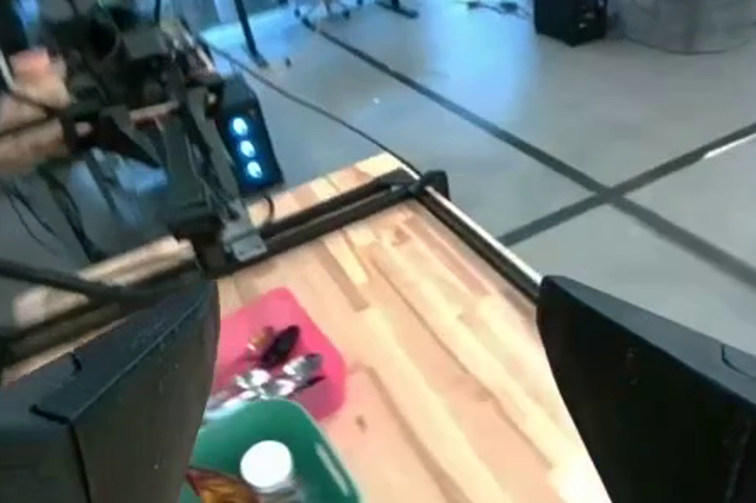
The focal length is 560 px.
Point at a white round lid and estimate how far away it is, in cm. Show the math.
Location: (268, 458)
Endpoints: (241, 466), (292, 466)
Span in pixels = 292 − 241 = 51 px
Real span ≈ 4.7 cm
Depth = focal length × real span / span in pixels = 560 × 4.7 / 51 = 51.6 cm
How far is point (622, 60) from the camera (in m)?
3.20
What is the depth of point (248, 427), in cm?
55.0
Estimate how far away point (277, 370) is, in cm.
71.9
